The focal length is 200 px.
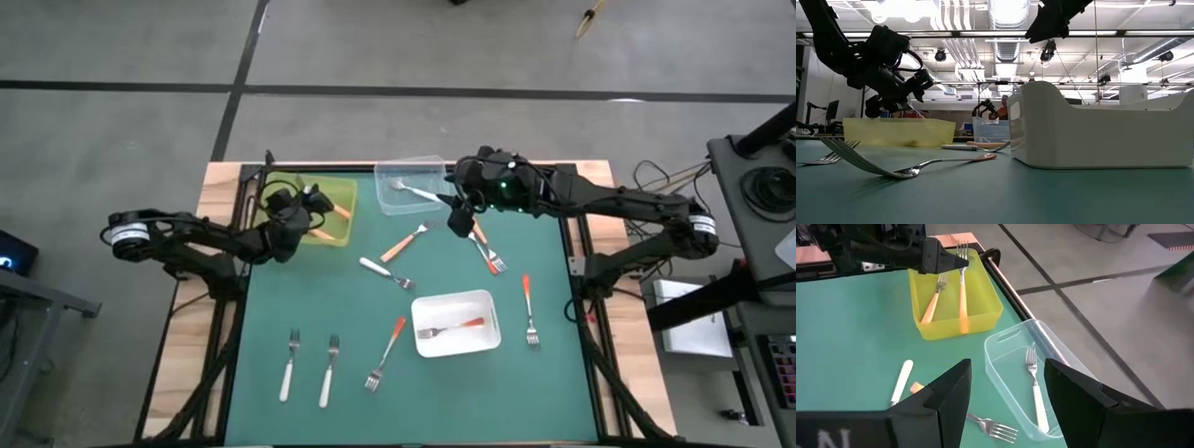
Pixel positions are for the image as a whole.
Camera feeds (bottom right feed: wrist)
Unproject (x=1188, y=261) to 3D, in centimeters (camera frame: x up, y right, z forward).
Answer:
(76.3, 206.0, 212.3)

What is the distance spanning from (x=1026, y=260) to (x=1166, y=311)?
1518mm

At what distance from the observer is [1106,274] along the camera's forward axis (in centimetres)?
228.6

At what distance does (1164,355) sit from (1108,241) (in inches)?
75.81

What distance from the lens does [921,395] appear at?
0.065m

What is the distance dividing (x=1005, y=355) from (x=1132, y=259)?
296.0 cm

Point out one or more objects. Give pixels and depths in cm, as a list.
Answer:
- white-handled fork (1036, 392): 38.7 cm

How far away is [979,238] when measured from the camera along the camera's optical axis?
243.5cm

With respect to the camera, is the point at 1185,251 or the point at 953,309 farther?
the point at 1185,251

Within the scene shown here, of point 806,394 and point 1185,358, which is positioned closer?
point 806,394

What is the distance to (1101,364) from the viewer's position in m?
1.511

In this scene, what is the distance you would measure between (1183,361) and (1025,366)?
191.4 cm

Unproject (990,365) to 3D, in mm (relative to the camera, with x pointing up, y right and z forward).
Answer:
(-59, -7, 374)

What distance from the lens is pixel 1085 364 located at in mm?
1492

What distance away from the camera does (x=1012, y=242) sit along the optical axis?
2.479 m

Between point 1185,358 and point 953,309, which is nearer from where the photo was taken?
point 953,309

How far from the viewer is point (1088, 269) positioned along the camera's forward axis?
7.556 feet

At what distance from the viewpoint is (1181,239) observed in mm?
3126
